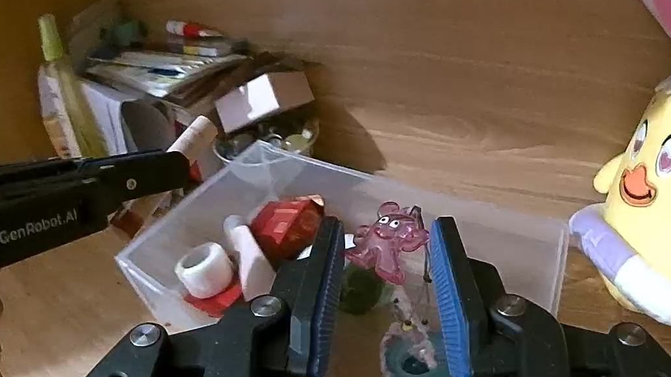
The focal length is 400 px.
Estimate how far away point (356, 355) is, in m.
0.241
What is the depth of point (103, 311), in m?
0.253
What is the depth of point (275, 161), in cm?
33.3
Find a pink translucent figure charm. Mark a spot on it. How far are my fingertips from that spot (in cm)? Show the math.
Where the fingertips would meet: at (386, 242), depth ≈ 12.9 cm
Pink translucent figure charm: at (381, 241), depth ≈ 12.8 cm
Forward = object depth - fingertip depth = 12.8 - 12.9 = -0.1 cm
Right of the fingertips ≈ -0.2 cm
Down from the fingertips ≈ -0.1 cm
Distance = √(forward² + right² + down²) = √((-0.1)² + (-0.2)² + (-0.1)²) = 0.2 cm
